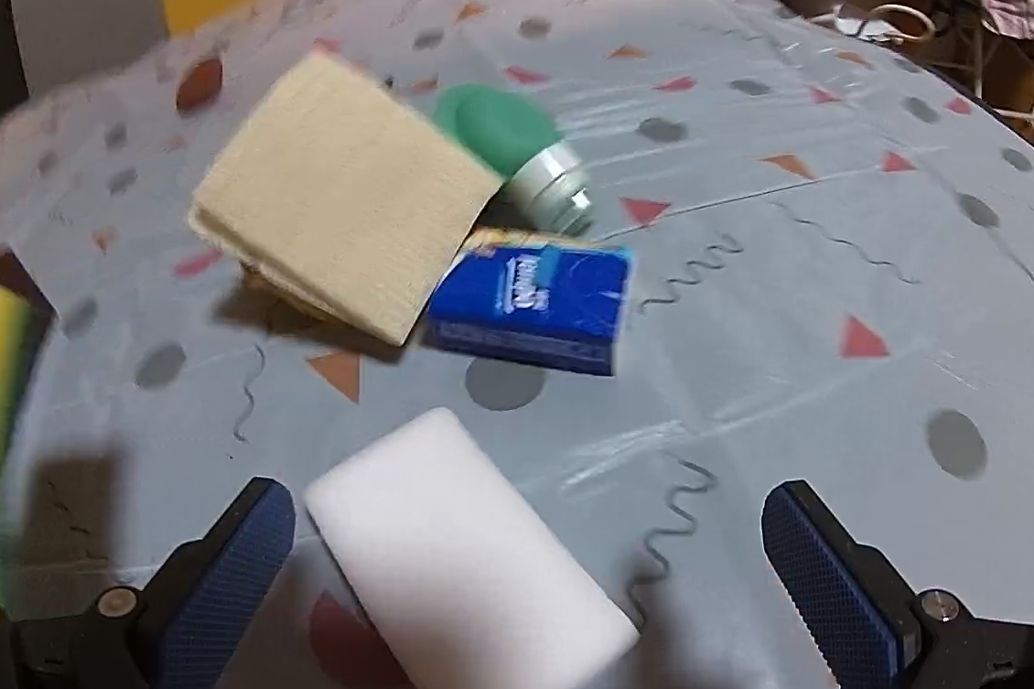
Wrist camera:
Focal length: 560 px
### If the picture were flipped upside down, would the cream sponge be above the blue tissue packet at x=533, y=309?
no

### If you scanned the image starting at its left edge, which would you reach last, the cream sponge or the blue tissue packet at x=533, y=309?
the blue tissue packet

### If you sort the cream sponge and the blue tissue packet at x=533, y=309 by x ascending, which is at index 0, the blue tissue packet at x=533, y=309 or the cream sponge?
the cream sponge

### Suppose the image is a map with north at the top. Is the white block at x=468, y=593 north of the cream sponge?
no

